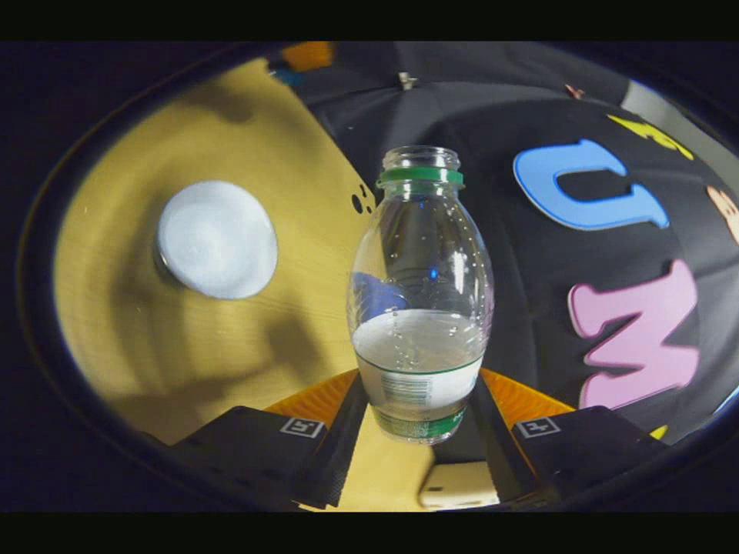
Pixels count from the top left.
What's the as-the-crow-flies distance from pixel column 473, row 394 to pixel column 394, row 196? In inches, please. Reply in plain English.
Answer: As the crow flies, pixel column 473, row 394 to pixel column 394, row 196 is 4.6 inches.
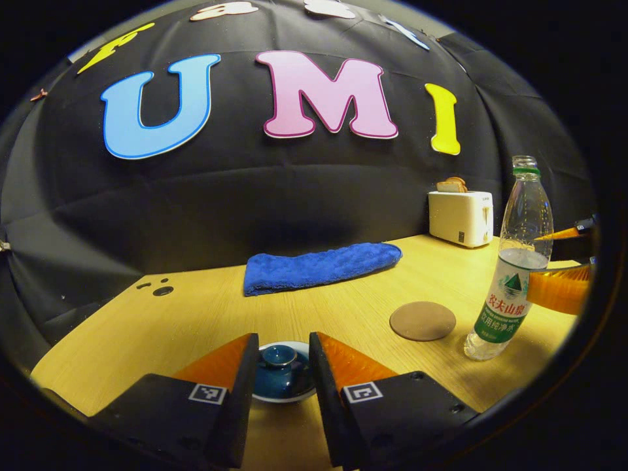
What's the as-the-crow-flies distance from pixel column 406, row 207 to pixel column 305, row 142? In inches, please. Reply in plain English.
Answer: As the crow flies, pixel column 406, row 207 to pixel column 305, row 142 is 13.6 inches.
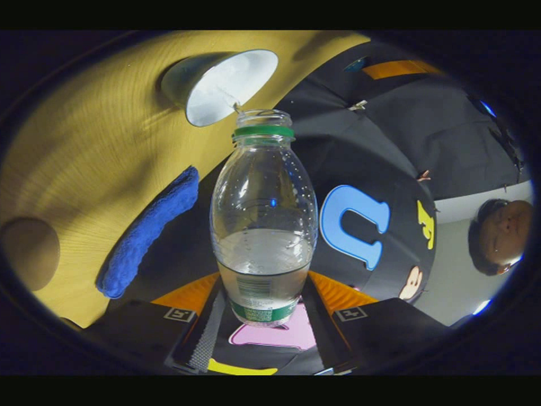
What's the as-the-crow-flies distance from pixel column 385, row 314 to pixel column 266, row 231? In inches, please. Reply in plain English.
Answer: As the crow flies, pixel column 385, row 314 to pixel column 266, row 231 is 3.2 inches.
